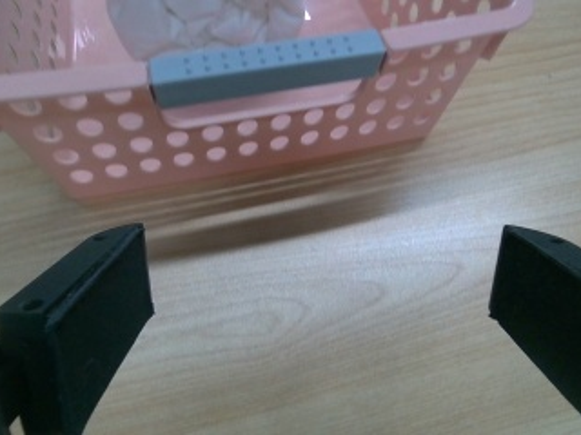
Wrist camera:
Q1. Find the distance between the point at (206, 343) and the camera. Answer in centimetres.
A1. Approximately 16.6 cm.

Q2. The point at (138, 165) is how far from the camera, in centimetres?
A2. Approximately 17.6 cm.

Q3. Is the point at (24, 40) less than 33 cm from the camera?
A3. Yes.

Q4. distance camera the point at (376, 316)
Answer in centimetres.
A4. Approximately 17.4 cm.

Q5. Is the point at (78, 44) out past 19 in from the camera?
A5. No.

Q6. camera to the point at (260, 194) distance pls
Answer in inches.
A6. Approximately 7.9 in.

